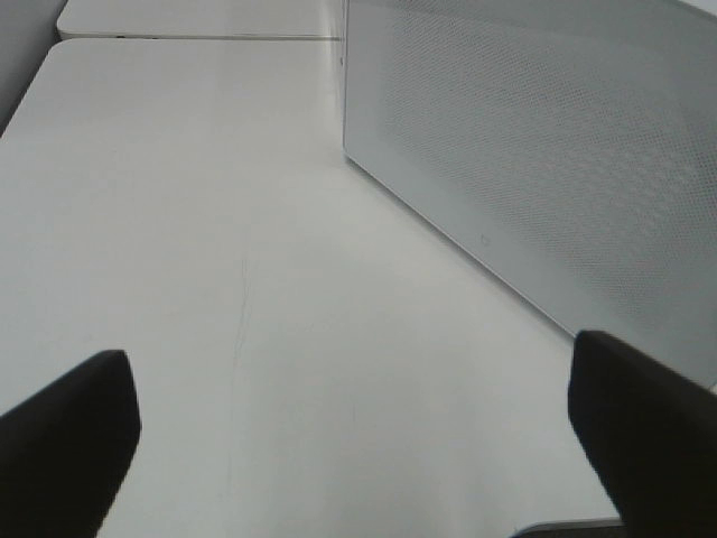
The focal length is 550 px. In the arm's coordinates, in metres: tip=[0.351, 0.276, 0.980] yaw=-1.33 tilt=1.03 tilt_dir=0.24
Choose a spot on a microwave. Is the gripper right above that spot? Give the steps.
Microwave: pixel (543, 128)
Going straight down, the gripper lands: below the picture
Offset right in the picture ≈ 0.122 m
Offset up in the picture ≈ 0.222 m
Picture right, in the arm's axes = (cos(yaw), sin(yaw)) = (cos(-1.33), sin(-1.33)) = (0.238, -0.971)
Picture up, in the arm's axes = (-sin(yaw), cos(yaw)) = (0.971, 0.238)
Move = offset right × picture right + offset up × picture up = 0.122 × (0.238, -0.971) + 0.222 × (0.971, 0.238) = (0.245, -0.066) m
Target = tip + move = (0.351, 0.276) + (0.245, -0.066) = (0.596, 0.210) m
Length of the move = √(0.245² + (-0.066)²) = 0.254 m
Lined up (within 0.02 m)? 0.254 ≥ 0.02, so no
